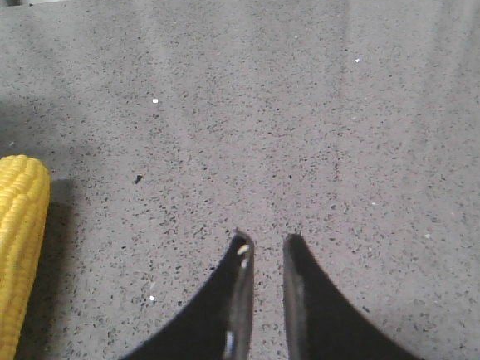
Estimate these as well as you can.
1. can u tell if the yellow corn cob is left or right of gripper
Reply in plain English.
Going by the photo, left.
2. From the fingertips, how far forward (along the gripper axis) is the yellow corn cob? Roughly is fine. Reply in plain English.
0.13 m from the fingertips.
